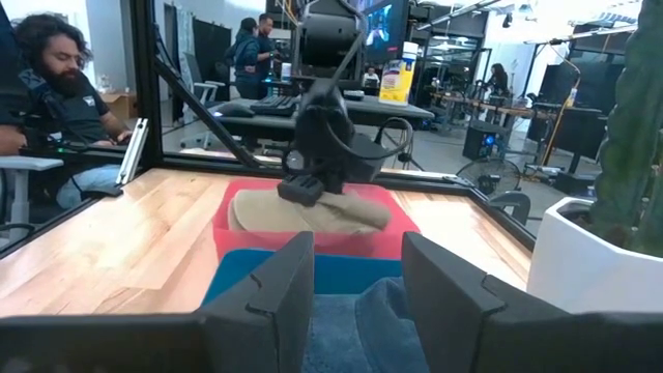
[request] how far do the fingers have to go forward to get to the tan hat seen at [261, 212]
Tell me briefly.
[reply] Approximately 28.8 cm.
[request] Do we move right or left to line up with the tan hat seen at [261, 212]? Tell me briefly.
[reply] left
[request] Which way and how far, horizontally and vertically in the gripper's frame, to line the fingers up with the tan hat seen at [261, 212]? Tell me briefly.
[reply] Move 9.6 cm to the left and 12.2 cm down.
